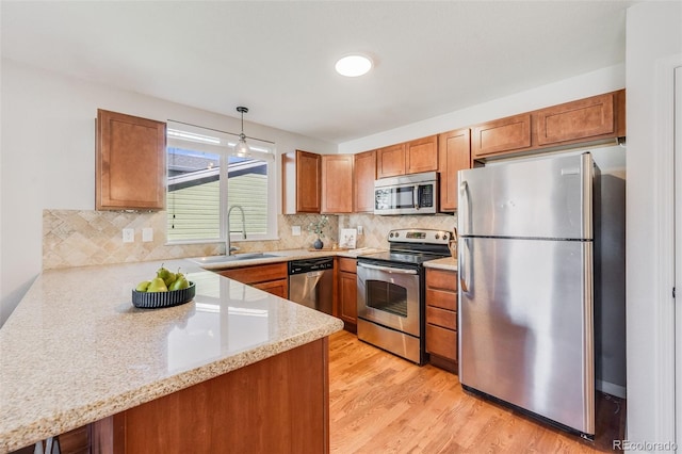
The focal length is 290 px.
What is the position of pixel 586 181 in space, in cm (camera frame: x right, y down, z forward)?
(139, -26, 162)

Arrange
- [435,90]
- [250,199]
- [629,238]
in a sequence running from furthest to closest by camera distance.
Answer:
1. [250,199]
2. [435,90]
3. [629,238]

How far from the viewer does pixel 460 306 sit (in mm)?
2137

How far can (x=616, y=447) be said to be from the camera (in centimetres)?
162

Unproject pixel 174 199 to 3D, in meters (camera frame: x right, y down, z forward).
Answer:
(-1.62, -0.26, 2.80)

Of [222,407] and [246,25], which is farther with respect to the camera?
[246,25]

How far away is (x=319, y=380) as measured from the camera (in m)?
0.95

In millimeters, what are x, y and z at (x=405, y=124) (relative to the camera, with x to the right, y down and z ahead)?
(755, -1205, 3369)

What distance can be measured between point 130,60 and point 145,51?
20 centimetres

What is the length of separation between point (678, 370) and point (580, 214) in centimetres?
83

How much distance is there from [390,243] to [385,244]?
172 millimetres

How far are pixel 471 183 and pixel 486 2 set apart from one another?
1053 millimetres

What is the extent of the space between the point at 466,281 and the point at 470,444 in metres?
0.97

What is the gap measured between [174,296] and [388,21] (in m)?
1.79

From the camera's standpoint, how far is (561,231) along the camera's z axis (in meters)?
1.70

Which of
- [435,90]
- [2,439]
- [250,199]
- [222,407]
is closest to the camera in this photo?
[2,439]

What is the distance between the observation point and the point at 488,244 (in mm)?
1976

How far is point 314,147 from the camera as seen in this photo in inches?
156

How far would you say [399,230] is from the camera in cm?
340

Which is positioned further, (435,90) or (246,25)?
(435,90)

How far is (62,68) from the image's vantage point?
2.14 m

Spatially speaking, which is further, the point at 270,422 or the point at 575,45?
the point at 575,45

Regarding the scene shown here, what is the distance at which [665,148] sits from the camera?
139cm
